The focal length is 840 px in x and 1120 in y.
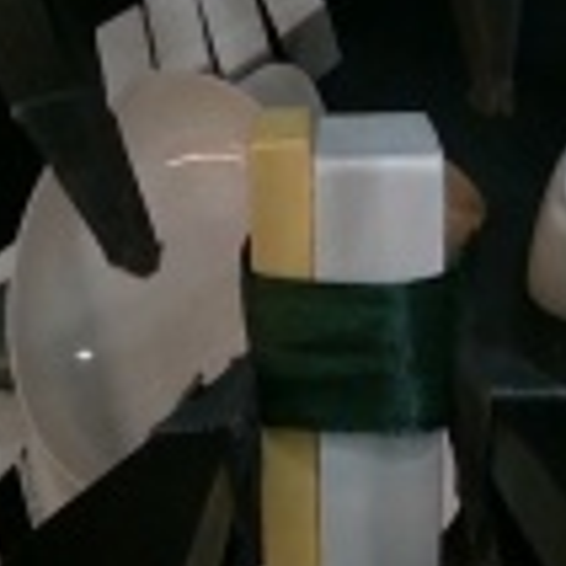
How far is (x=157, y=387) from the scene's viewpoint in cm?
40.3

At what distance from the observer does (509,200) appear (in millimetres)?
389

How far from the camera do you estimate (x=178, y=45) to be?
426 mm

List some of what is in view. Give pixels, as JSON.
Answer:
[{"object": "sushi", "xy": [360, 355]}]

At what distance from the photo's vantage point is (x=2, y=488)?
0.42 meters

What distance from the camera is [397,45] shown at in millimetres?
429

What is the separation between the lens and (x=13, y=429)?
0.43 m

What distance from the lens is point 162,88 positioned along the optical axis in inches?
15.93
